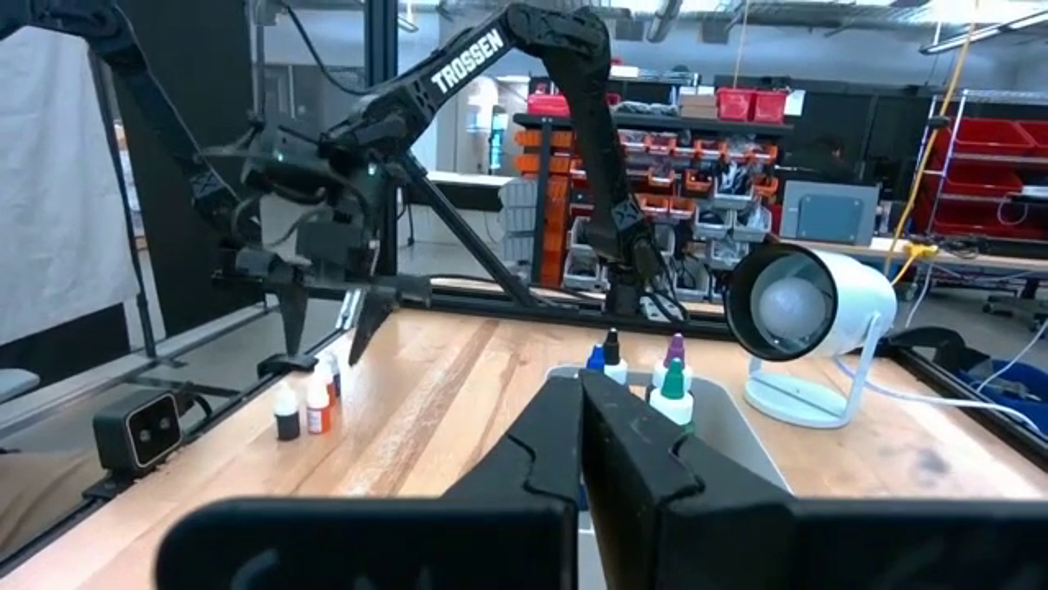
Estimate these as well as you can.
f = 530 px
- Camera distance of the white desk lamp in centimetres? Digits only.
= 50.9
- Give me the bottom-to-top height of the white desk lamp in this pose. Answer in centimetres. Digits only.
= 16.1
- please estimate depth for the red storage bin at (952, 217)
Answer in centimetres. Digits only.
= 355.1
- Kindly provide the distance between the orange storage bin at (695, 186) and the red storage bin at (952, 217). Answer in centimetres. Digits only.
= 253.2
